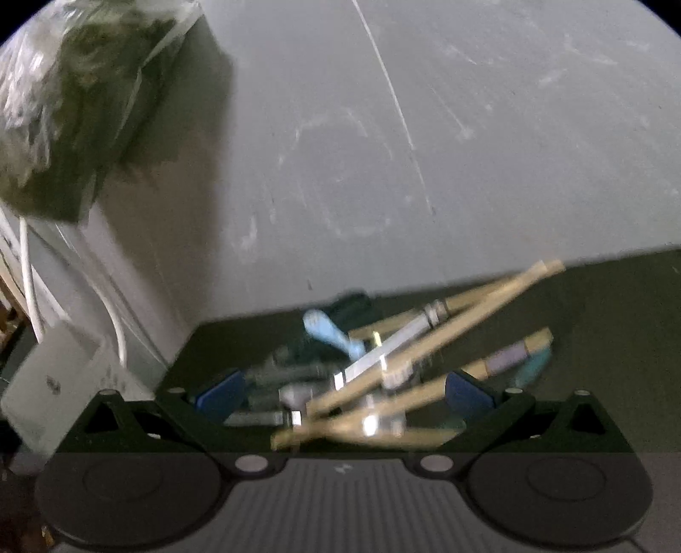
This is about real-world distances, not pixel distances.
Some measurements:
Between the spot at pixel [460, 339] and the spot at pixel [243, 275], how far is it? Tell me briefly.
My estimate is 26.8 centimetres.
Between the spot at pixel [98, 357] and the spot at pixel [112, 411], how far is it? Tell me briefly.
My estimate is 17.1 centimetres.
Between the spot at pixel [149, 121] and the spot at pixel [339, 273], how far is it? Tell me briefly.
My estimate is 28.7 centimetres.
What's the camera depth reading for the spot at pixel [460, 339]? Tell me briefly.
Its depth is about 25.0 centimetres.
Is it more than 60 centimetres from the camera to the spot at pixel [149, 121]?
no
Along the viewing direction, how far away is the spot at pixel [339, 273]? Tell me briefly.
Depth: 35.5 centimetres.
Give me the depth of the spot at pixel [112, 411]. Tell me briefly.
I'd say 6.3 centimetres.
